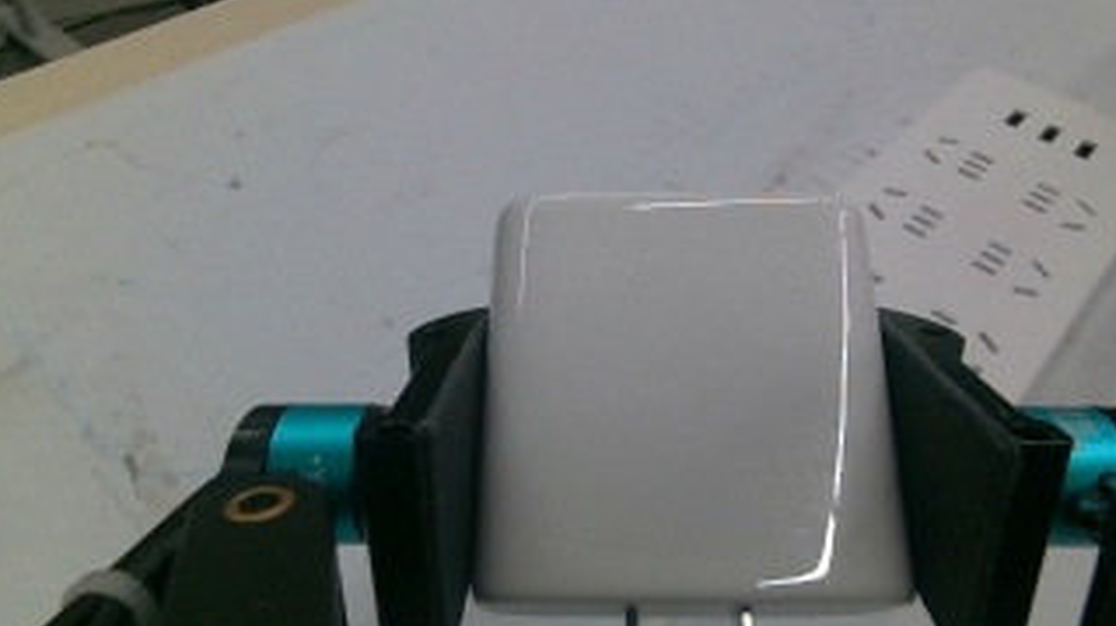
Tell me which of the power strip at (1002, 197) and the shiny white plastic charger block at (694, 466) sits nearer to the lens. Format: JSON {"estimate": "shiny white plastic charger block"}
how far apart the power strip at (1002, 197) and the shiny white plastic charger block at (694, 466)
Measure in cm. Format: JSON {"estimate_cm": 23.0}
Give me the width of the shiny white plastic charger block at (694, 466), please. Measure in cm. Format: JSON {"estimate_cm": 5.0}
